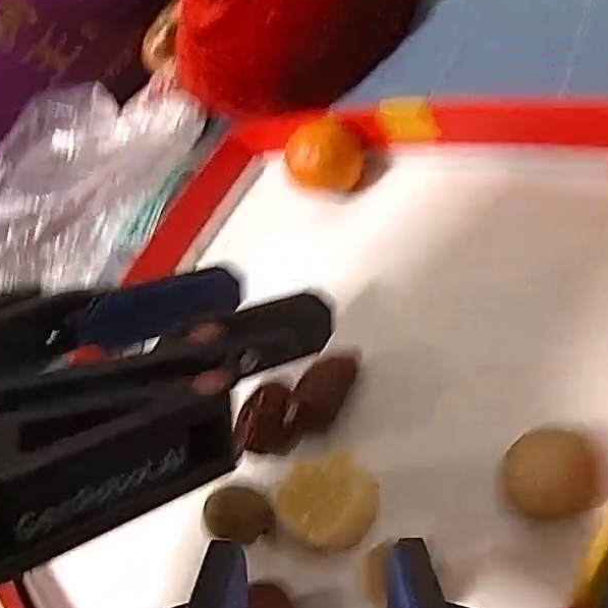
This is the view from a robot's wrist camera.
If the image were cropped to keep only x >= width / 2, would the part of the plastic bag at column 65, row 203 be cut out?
yes
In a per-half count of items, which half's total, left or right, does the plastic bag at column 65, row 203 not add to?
right
